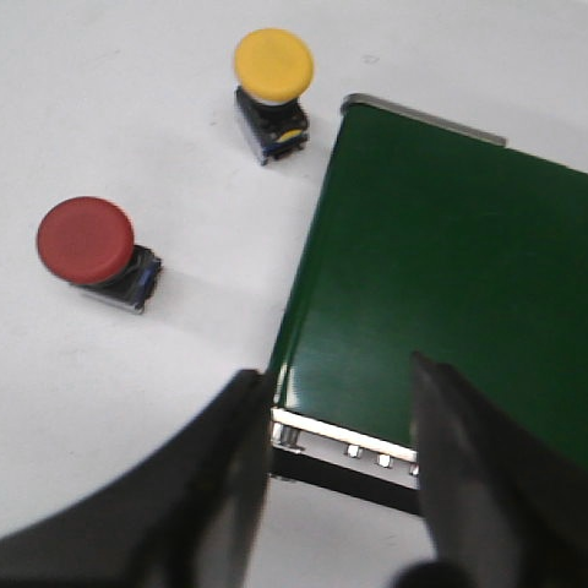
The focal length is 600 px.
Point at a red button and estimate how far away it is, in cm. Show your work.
Position in the image: (86, 233)
Opposite edges: (37, 240), (132, 240)
Size in pixels = 132 - 37 = 95 px
Real size ≈ 3.7 cm
Depth = focal length * real size / size in pixels = 600 * 3.7 / 95 = 23.4 cm
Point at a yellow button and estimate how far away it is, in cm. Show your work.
Position in the image: (273, 61)
Opposite edges: (234, 65), (312, 65)
Size in pixels = 312 - 234 = 78 px
Real size ≈ 3.7 cm
Depth = focal length * real size / size in pixels = 600 * 3.7 / 78 = 28.5 cm
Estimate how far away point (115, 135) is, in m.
0.345
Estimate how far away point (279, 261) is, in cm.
33.6
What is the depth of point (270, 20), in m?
0.380
